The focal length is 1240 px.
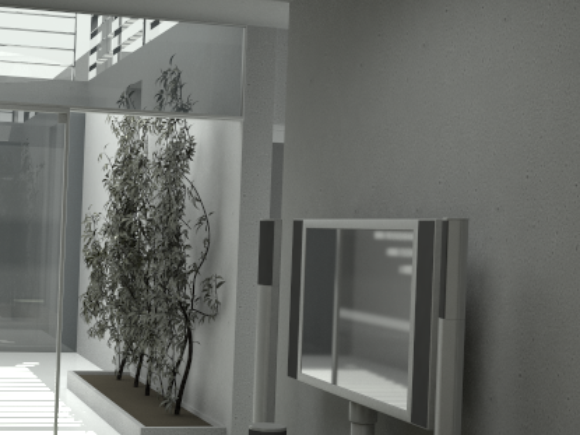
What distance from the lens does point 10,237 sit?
7.29 metres

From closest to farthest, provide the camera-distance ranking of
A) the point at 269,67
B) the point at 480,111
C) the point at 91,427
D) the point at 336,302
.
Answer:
the point at 480,111, the point at 336,302, the point at 269,67, the point at 91,427

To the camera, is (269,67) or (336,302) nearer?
(336,302)

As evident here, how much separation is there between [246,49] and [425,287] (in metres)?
3.51

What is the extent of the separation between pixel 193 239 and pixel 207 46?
1678 mm

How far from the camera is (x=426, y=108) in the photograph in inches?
207

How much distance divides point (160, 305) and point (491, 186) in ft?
12.9

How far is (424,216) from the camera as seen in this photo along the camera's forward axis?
5.23 meters

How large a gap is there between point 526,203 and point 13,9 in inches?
158

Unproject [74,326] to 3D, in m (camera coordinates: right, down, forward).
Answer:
(-2.38, 1.20, 13.56)

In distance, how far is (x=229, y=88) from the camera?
7777 millimetres

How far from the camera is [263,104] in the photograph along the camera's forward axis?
7849 mm

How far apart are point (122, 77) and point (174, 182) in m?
1.11

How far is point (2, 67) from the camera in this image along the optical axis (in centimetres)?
732

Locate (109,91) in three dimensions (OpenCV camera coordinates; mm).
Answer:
(-1103, -769, 7529)

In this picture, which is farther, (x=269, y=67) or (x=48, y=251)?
(x=269, y=67)

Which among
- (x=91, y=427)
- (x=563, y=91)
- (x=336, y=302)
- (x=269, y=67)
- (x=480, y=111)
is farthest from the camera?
(x=91, y=427)

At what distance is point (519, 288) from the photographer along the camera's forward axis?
446 centimetres

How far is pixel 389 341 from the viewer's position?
4.96 metres

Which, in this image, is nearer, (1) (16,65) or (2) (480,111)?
(2) (480,111)

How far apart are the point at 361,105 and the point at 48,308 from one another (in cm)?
253

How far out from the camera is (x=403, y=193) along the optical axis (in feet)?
17.8

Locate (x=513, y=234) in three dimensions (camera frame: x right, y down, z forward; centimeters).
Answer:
(80, 6, 451)
